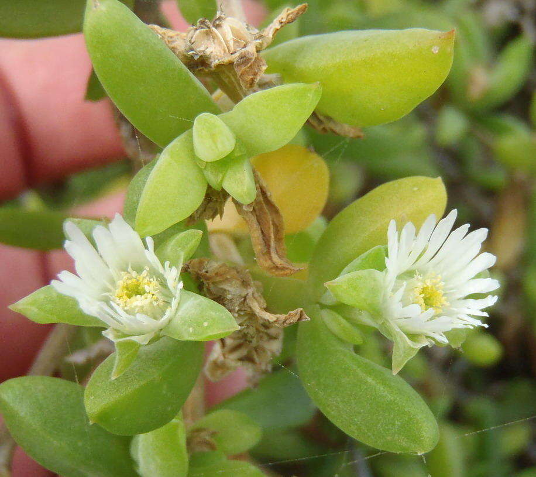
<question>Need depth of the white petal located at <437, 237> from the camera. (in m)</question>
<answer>0.105 m.</answer>
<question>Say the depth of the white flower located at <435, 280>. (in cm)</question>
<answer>About 10.6 cm from the camera.</answer>
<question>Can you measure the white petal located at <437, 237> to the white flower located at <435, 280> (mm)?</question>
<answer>approx 5 mm</answer>
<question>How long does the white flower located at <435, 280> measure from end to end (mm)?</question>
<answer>Somewhere around 18 mm.</answer>
